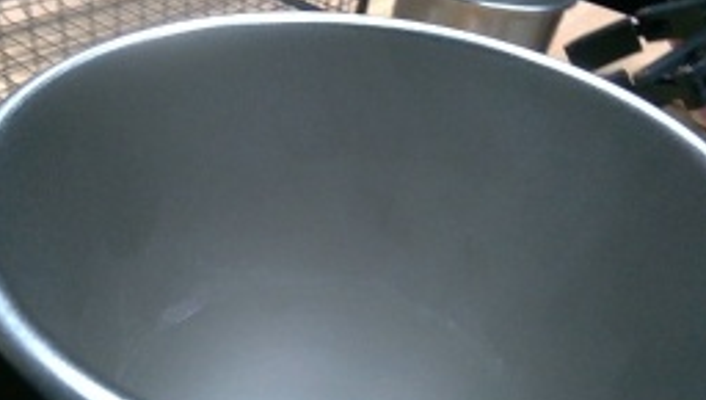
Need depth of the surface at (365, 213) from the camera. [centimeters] It's about 10.7 cm away.
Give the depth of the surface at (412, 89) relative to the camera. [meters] I'd say 0.096 m.
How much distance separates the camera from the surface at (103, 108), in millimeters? I'd say 77 mm.
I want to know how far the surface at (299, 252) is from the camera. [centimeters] That's 11.0 cm.
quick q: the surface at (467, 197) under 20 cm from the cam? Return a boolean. true
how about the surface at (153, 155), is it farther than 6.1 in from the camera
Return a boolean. false
